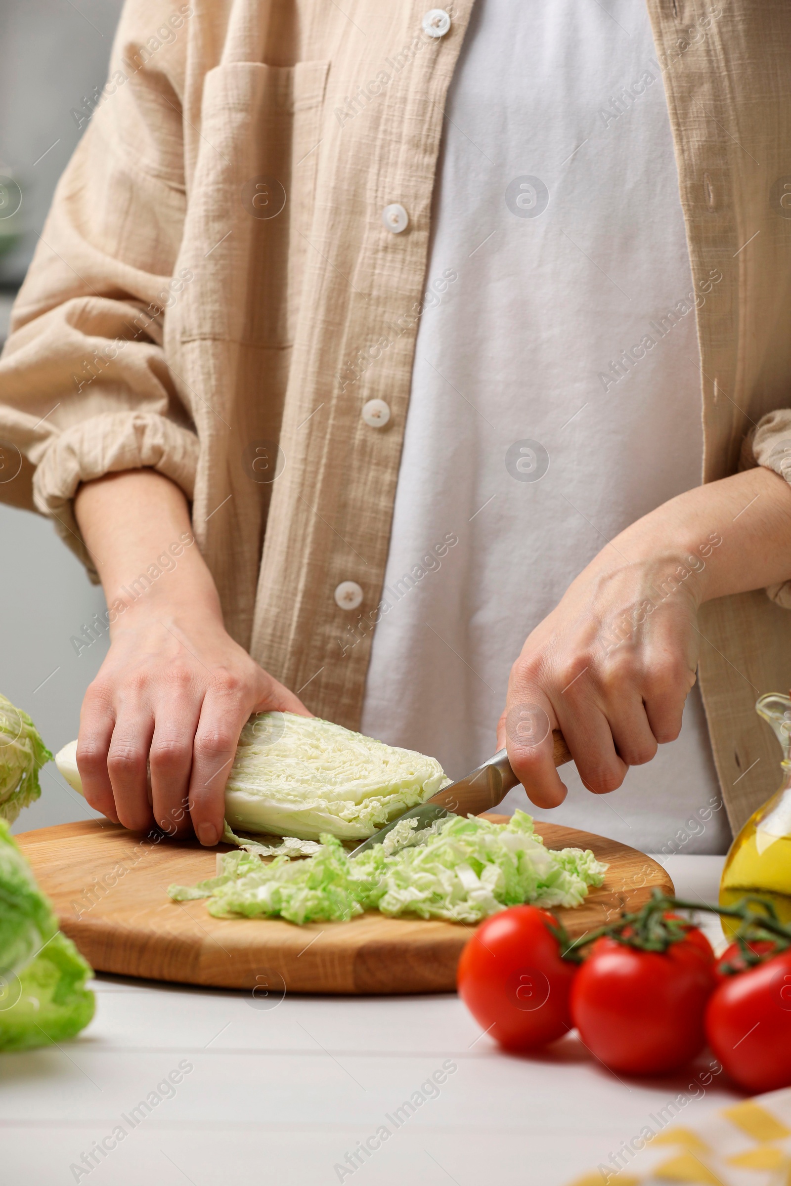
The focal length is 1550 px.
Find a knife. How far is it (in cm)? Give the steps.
Position in the image: (467, 793)
Endpoints: (351, 853), (567, 746)
Apparent size = sqrt((567 - 351)**2 + (853 - 746)**2) = 241 px
Real size ~ 13.5 cm
Depth = focal length * real size / apparent size = 1550 * 13.5 / 241 = 86.8 cm
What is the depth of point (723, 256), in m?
0.974
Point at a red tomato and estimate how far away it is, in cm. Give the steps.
Position in the image: (517, 979)
Endpoints: (504, 910), (530, 1048)
Apparent size = sqrt((530 - 504)**2 + (1048 - 910)**2) = 140 px
Real size ~ 6.0 cm
Depth = focal length * real size / apparent size = 1550 * 6.0 / 140 = 66.4 cm
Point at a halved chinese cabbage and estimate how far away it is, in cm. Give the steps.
Position in the image: (311, 781)
Endpoints: (58, 766), (446, 784)
Apparent size = sqrt((446 - 58)**2 + (784 - 766)**2) = 388 px
Real size ~ 22.7 cm
Depth = focal length * real size / apparent size = 1550 * 22.7 / 388 = 90.7 cm
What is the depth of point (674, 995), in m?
0.626
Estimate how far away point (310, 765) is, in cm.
91.2
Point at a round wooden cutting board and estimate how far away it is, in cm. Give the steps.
Position in the image: (272, 953)
Endpoints: (58, 910), (670, 891)
Apparent size = sqrt((670 - 58)**2 + (910 - 891)**2) = 612 px
Real size ~ 29.6 cm
Depth = focal length * real size / apparent size = 1550 * 29.6 / 612 = 75.0 cm
